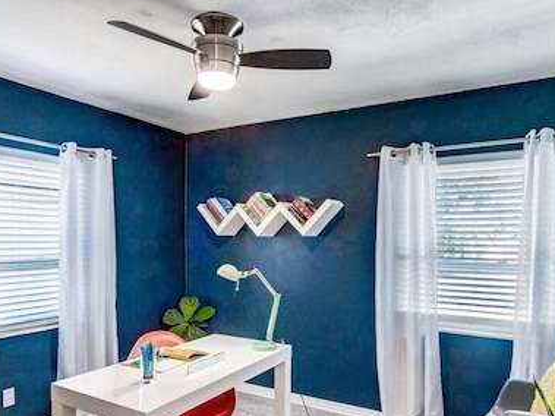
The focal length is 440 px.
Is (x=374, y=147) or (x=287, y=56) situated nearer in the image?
(x=287, y=56)

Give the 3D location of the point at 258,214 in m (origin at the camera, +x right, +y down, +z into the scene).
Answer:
(-0.17, 0.07, 3.77)

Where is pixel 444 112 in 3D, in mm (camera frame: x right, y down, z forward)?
(1212, -687, 3284)

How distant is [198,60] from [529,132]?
7.21 feet

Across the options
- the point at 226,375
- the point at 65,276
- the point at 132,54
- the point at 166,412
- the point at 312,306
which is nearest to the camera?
the point at 166,412

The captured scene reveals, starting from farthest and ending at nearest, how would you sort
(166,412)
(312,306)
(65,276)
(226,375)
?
(312,306), (65,276), (226,375), (166,412)

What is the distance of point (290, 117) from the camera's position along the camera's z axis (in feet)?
12.8

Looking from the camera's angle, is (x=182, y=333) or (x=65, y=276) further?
(x=182, y=333)

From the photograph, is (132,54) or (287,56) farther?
(132,54)

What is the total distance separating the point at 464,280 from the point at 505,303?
0.98ft

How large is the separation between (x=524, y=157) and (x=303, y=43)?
162cm

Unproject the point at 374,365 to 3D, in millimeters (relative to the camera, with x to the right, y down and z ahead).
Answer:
(766, 1256, 3407)

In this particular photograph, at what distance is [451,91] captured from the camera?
3231 mm

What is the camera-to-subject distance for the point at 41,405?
119 inches

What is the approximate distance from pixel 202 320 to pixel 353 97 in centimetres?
236

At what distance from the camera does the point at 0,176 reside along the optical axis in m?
2.89

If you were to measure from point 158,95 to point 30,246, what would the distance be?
4.71 feet

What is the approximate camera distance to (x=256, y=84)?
311 cm

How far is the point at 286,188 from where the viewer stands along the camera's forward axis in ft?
12.8

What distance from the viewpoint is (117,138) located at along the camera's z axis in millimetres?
3758

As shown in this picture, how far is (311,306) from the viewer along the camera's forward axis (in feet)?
12.2

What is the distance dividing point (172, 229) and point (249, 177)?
0.92m

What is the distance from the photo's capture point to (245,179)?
4110mm
